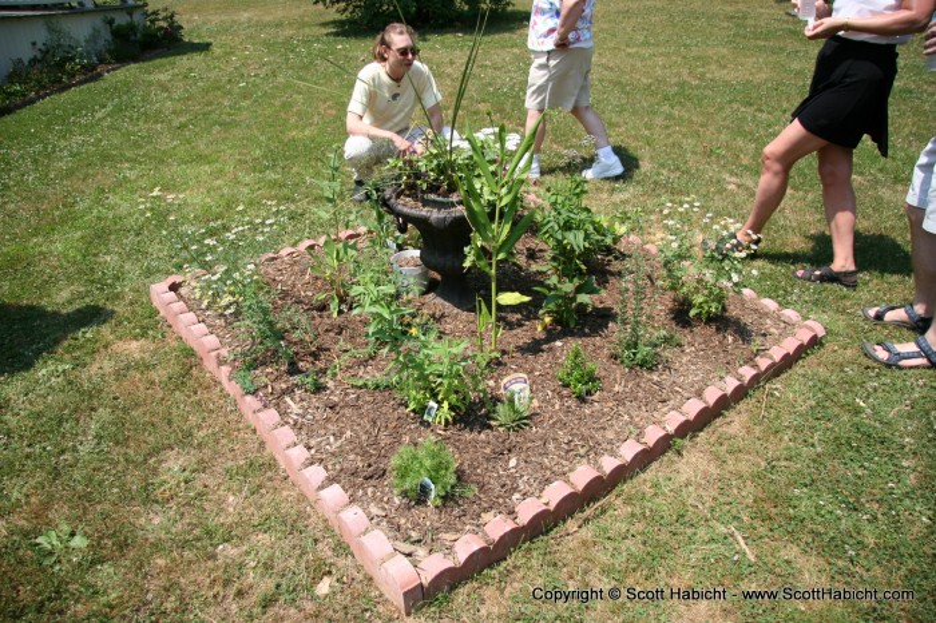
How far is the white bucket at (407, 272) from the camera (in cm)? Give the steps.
Edges: (404, 249), (418, 296)
Physical span ≈ 28.7 cm
Apparent span = √((418 − 404)² + (296 − 249)²) = 49 px
Focal length ≈ 620 px
Distance from the camera = focal length × physical span ÷ apparent span = 620 × 28.7 ÷ 49 = 363.1 cm
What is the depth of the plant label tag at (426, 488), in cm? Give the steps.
Edges: (427, 477), (427, 503)
Physical span ≈ 10.5 cm
Apparent span = 503 − 477 = 26 px
Distance from the camera = focal length × physical span ÷ apparent span = 620 × 10.5 ÷ 26 = 250.4 cm
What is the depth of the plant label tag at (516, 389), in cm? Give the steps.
Edges: (520, 372), (520, 408)
Physical span ≈ 16.4 cm
Apparent span = 408 − 372 = 36 px
Distance from the camera = focal length × physical span ÷ apparent span = 620 × 16.4 ÷ 36 = 282.4 cm
